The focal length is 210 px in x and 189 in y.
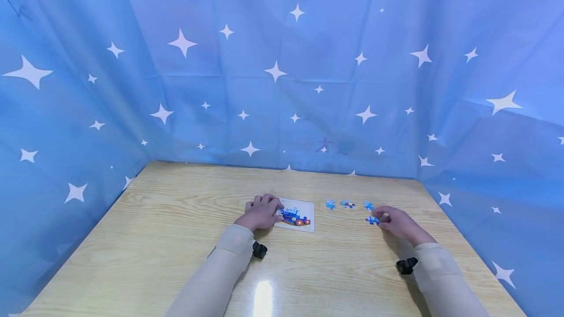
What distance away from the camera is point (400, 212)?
0.546 meters

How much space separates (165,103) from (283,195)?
0.447 meters

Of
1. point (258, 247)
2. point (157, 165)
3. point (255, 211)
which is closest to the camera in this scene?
point (258, 247)

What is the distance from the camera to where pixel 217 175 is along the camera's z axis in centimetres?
69.8

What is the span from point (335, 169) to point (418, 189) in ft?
0.988

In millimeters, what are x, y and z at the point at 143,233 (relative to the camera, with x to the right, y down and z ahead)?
(-324, 204, 509)

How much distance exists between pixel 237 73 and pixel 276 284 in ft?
1.908

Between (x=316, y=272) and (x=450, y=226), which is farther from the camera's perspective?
(x=450, y=226)

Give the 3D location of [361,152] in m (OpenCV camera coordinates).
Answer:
(0.295, -0.024, 0.718)

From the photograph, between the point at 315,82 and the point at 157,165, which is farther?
the point at 157,165

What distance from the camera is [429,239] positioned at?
46.6 cm

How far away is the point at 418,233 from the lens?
18.87 inches

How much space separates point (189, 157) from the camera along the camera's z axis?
2.359ft

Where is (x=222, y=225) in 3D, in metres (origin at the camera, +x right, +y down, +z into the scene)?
(-0.143, 0.198, 0.555)

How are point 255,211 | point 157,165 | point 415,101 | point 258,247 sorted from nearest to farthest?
point 258,247, point 255,211, point 415,101, point 157,165

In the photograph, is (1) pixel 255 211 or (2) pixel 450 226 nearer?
(1) pixel 255 211

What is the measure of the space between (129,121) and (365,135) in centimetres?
70.3

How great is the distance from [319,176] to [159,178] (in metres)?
0.536

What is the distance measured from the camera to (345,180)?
0.750 meters

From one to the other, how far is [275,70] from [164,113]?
0.329 meters

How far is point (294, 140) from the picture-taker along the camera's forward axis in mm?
699

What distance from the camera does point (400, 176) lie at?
0.770 meters

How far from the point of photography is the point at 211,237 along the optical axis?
521mm
